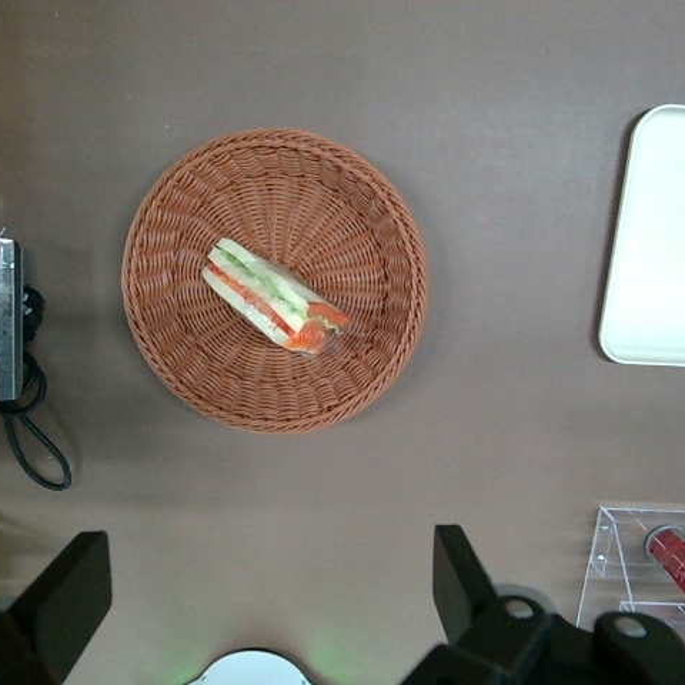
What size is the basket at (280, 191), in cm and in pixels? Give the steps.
Physical size ≈ 29.3 cm
Edges: (122, 281), (427, 281)
Apparent size = 427 − 122 = 305 px
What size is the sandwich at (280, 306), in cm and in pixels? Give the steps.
Physical size ≈ 14.4 cm
Edges: (208, 253), (327, 341)
Apparent size = √((327 − 208)² + (341 − 253)²) = 148 px
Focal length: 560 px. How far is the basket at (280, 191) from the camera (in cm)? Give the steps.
Distance = focal length × physical size / apparent size = 560 × 29.3 / 305 = 53.8 cm
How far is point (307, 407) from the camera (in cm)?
58.1
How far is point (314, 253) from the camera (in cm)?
55.9
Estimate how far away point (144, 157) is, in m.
0.56
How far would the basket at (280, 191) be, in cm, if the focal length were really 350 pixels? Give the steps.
Distance = focal length × physical size / apparent size = 350 × 29.3 / 305 = 33.6 cm
